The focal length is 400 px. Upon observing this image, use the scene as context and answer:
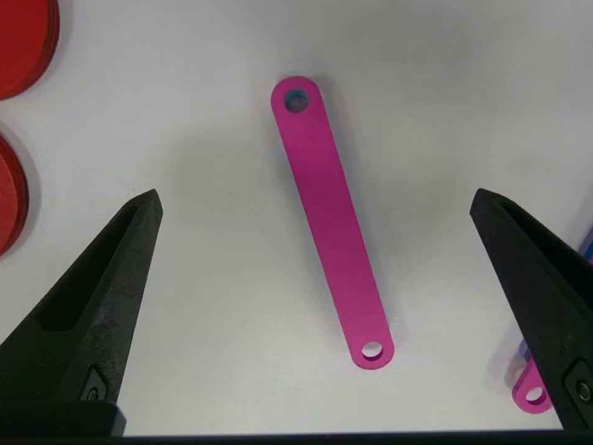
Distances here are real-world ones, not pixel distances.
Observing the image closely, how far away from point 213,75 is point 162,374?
14.1cm

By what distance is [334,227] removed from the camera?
0.546 feet

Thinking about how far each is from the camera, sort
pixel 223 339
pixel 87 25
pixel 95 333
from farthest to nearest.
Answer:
1. pixel 223 339
2. pixel 87 25
3. pixel 95 333

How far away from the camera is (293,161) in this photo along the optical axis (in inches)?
6.30

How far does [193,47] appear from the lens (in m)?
0.161

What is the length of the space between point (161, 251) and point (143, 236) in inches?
2.89

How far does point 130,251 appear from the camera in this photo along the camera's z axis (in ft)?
0.320

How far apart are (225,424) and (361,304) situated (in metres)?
0.094

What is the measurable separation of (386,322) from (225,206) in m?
0.087

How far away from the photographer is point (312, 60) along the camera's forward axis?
163 millimetres

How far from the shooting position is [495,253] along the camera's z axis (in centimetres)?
11.1

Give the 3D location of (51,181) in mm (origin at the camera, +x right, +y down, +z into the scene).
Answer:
(-107, -18, 171)

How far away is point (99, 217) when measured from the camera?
174 millimetres

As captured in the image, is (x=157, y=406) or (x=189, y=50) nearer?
(x=189, y=50)

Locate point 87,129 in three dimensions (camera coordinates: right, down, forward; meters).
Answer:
(-0.089, -0.039, 0.166)

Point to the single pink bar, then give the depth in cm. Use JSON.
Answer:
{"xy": [330, 235], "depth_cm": 16.7}

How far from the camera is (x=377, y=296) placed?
0.565 feet

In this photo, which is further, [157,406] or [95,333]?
[157,406]
